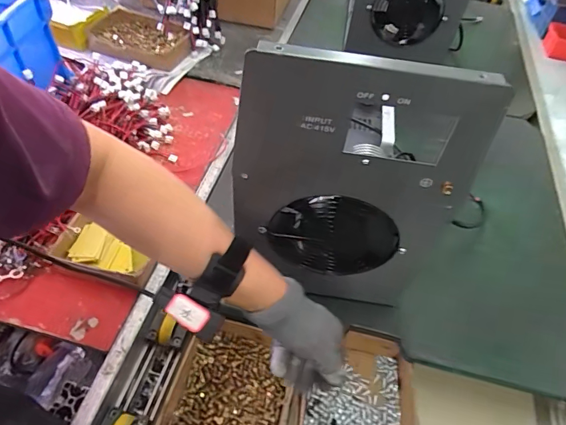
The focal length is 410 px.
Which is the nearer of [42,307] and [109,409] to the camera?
[109,409]

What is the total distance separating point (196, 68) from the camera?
982 millimetres

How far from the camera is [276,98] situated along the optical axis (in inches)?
13.76

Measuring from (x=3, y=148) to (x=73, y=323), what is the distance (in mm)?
415

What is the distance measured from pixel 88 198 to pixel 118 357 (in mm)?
277

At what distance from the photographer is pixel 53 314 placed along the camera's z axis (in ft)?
1.88

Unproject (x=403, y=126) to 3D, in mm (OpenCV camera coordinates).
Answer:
(102, -73, 348)

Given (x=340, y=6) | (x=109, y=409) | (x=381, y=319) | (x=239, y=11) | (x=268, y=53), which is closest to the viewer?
(x=268, y=53)

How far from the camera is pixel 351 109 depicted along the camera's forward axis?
34.4 centimetres

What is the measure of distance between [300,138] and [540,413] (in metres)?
0.54

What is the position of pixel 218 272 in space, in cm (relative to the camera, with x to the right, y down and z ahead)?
(-5.9, 5.5, 37.9)

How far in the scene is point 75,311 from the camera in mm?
578

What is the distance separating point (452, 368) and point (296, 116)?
400mm

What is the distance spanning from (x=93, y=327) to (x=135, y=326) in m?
0.06

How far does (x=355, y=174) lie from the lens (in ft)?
1.31

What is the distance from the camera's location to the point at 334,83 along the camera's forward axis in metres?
0.33

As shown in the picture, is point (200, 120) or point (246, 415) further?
point (200, 120)

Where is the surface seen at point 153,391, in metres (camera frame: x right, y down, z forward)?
(-0.174, 0.241, 0.556)

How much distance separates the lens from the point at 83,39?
3.094ft

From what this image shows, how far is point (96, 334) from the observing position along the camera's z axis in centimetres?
56.3

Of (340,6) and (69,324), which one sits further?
(340,6)

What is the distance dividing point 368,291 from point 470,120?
31.0cm

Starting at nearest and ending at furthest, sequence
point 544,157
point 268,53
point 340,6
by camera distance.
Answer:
point 268,53
point 544,157
point 340,6
